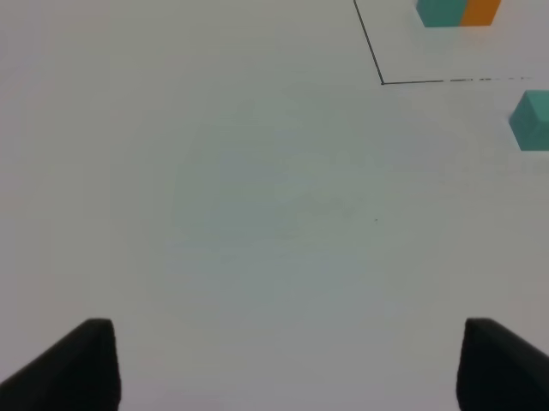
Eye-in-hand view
* **front-most of the point at (51, 28), the point at (498, 373):** point at (498, 373)
* **the point at (21, 154) → the point at (152, 165) length (cm):** 11.3
* **closer one (the point at (363, 168), the point at (401, 25)):** point at (363, 168)
* **further back: the point at (214, 75) or the point at (21, 154):** point at (214, 75)
* **camera range to the point at (152, 165) (cm):** 45.6
* **3D dist the point at (51, 28) to the point at (401, 25) (cm):** 39.3
